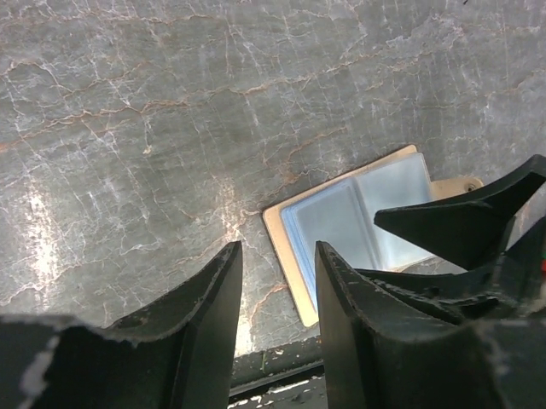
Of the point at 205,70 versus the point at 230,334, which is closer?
the point at 230,334

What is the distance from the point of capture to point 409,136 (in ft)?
1.098

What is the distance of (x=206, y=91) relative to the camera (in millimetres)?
261

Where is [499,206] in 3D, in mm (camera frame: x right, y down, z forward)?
(141, 1, 224)

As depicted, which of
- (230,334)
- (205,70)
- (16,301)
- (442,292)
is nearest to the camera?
(230,334)

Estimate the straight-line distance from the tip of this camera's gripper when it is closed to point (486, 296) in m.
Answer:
0.094

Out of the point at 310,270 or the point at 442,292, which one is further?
the point at 310,270

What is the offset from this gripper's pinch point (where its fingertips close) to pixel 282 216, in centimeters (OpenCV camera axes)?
(0.6, -1.0, 13.6)

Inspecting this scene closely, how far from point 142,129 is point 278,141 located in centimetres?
9.9

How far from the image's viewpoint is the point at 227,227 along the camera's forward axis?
0.273 m

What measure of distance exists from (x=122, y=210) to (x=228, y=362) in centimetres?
16.8

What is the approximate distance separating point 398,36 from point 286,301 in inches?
9.83

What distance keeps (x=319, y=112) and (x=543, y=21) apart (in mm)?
310

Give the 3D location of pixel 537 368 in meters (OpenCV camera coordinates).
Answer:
(0.022, 0.014, 0.030)

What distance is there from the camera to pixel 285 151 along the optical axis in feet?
0.943

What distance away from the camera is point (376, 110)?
31.8cm

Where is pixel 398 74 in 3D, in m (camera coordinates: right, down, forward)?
(0.112, -0.116, 0.325)

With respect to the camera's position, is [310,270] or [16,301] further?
[310,270]

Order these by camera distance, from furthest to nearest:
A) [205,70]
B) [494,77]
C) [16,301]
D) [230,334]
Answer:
[494,77]
[205,70]
[16,301]
[230,334]

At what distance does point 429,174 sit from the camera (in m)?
0.349

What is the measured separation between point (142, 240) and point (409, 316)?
21.0 centimetres

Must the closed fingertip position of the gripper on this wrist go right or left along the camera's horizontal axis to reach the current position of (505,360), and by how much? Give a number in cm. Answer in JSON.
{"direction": "right", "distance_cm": 1.8}

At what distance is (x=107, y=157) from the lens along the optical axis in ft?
0.785

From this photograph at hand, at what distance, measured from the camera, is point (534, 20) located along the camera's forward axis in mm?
393

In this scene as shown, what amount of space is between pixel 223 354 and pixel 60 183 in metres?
0.186

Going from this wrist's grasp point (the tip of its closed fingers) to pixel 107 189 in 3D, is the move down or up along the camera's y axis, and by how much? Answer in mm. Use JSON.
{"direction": "up", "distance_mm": 29}

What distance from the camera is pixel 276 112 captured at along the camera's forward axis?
283 mm
